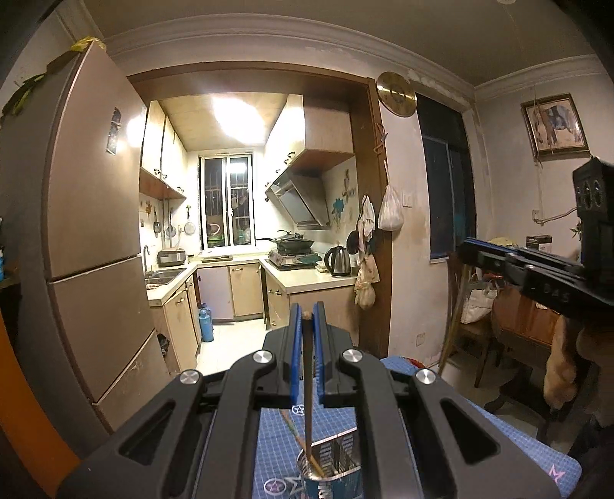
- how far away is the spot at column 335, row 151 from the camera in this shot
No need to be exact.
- The spot at column 335, row 151 sits about 148 cm away.
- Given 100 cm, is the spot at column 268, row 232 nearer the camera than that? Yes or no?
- No
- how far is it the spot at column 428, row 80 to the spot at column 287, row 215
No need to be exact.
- Roughly 236 cm in a straight line.
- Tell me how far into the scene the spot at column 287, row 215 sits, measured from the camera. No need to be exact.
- 313 cm, roughly.
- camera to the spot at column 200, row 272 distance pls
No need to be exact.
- The depth is 261 cm.
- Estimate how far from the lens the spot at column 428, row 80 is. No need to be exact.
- 138 cm or so.
